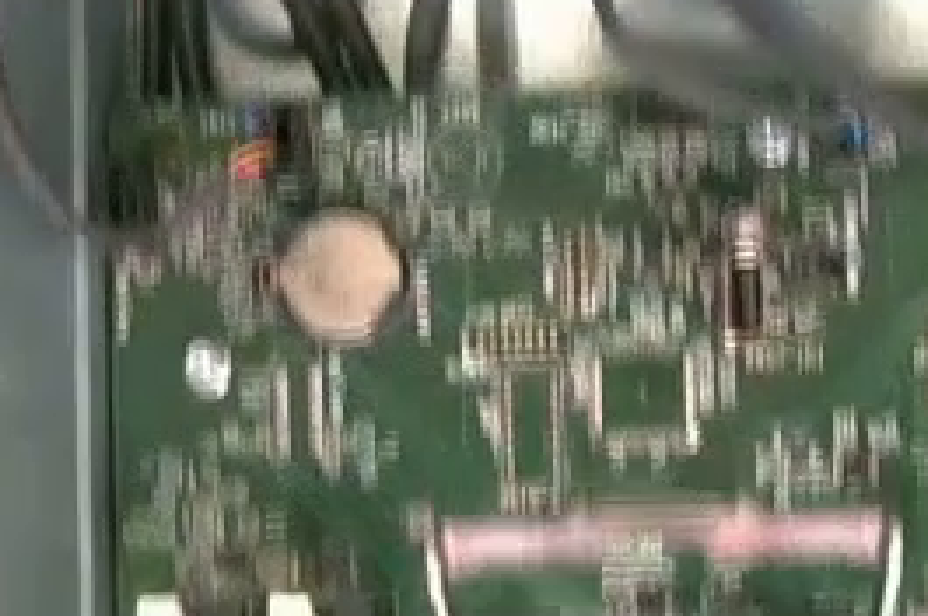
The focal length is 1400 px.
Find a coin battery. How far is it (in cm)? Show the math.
Position in the image: (341, 271)
Opposite edges: (294, 322), (388, 227)
Span in pixels = sqrt((388 - 294)**2 + (322 - 227)**2) = 134 px
Physical span ~ 2.2 cm
Depth = focal length * physical span / span in pixels = 1400 * 2.2 / 134 = 23.0 cm
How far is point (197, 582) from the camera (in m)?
0.229
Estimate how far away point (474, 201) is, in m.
0.231
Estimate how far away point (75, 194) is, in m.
0.223
